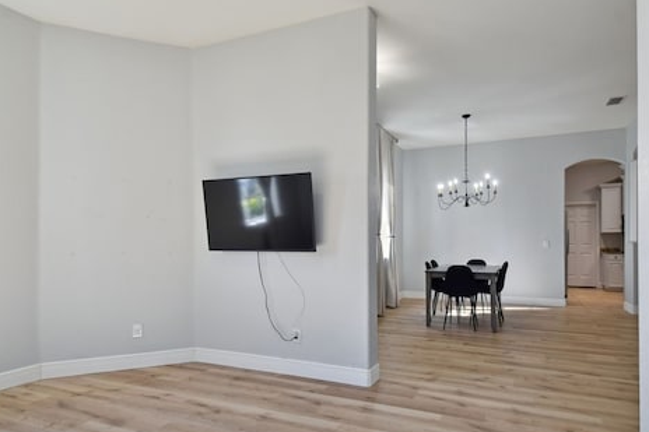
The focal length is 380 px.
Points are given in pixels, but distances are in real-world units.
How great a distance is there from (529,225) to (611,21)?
4.58m

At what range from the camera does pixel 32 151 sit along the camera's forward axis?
11.9 ft

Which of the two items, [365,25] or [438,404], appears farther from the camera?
[365,25]

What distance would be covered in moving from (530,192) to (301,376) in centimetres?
612

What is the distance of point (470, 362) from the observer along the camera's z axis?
3.69 meters

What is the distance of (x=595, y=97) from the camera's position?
16.9ft

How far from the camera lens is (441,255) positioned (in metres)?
7.99

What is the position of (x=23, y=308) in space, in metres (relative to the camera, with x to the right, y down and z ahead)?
(-2.66, 0.83, 3.46)

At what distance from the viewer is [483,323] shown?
5.49m

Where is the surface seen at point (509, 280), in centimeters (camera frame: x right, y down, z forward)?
(374, 131, 732)

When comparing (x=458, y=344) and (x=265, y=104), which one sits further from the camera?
(x=458, y=344)

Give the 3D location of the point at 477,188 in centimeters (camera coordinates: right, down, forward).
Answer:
(321, -57, 774)

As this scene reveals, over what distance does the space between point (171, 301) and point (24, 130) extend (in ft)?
6.56

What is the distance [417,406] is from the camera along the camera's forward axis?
8.93ft

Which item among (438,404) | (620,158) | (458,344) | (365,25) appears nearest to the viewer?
(438,404)

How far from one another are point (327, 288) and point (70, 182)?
2.60 metres

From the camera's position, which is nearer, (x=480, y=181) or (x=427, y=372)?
(x=427, y=372)

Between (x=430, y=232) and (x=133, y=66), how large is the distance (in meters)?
6.22

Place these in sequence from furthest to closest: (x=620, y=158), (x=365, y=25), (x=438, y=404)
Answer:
(x=620, y=158), (x=365, y=25), (x=438, y=404)

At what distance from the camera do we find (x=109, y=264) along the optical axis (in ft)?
12.2

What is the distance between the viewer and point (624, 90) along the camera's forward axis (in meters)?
4.87

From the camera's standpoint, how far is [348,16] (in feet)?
11.0

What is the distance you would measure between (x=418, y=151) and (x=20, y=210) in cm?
693
